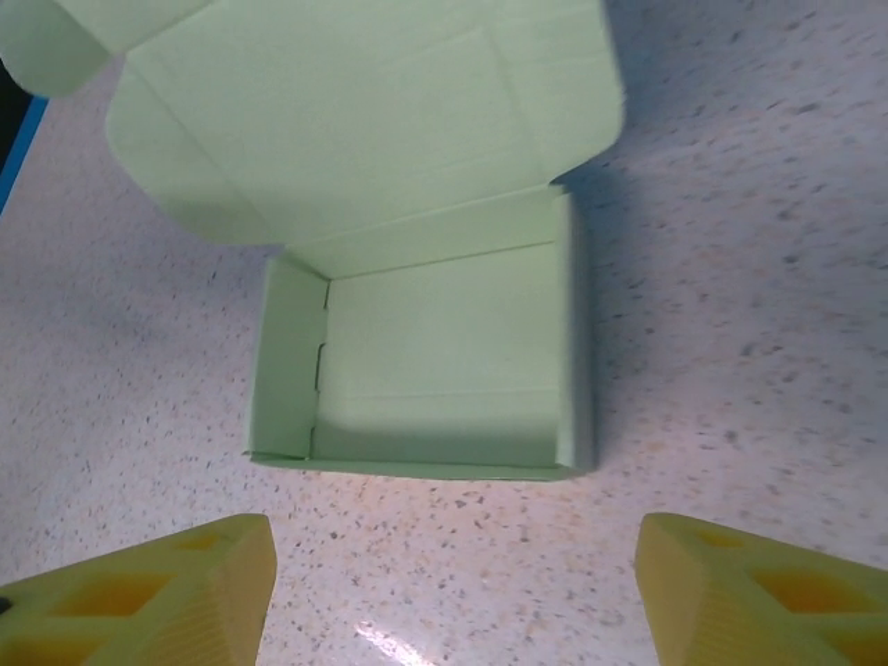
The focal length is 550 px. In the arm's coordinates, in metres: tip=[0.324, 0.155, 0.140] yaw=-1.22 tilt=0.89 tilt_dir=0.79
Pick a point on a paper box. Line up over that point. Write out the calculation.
Paper box: pixel (383, 138)
Going straight down, the gripper lands at: (618, 527)
Error right in the picture ≈ -0.055 m
Error up in the picture ≈ 0.141 m
Picture right, in the arm's axes = (cos(yaw), sin(yaw)) = (cos(-1.22), sin(-1.22)) = (0.344, -0.939)
Picture up, in the arm's axes = (-sin(yaw), cos(yaw)) = (0.939, 0.344)
Move = error right · picture right + error up · picture up = -0.055 · (0.344, -0.939) + 0.141 · (0.939, 0.344) = (0.113, 0.100) m
New position = tip + move = (0.324, 0.155) + (0.113, 0.100) = (0.437, 0.255) m
Distance to move = √(0.113² + 0.100²) = 0.151 m
Lined up before moving (within 0.02 m)? 0.151 ≥ 0.02, so no
